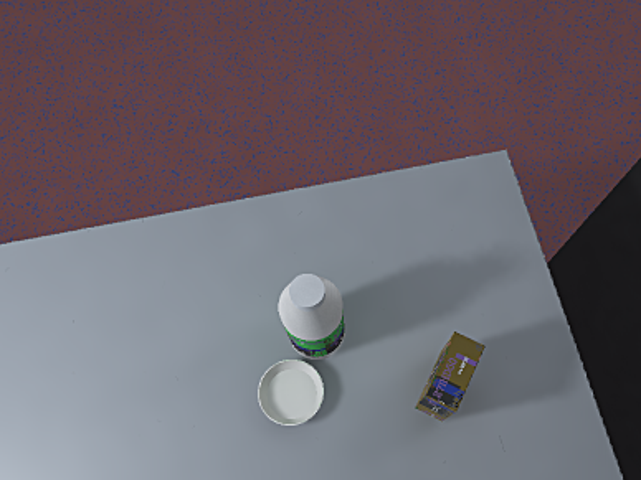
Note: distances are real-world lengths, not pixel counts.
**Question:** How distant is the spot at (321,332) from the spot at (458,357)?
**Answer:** ~5.0 inches

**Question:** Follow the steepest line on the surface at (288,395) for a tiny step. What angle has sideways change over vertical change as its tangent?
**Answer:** ~90°

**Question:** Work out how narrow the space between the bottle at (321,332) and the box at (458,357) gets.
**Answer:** ~3.9 inches

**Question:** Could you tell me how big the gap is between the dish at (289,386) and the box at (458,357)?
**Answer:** ~3.7 inches

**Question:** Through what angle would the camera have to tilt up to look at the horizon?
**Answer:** ~66°

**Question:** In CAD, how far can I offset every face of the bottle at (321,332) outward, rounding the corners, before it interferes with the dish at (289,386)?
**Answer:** ~0.3 inches

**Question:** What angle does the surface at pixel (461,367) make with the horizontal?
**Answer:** ~0°

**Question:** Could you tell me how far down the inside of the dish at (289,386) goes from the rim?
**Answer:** ~0.5 inches

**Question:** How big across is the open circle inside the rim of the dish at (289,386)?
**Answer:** ~2.5 inches

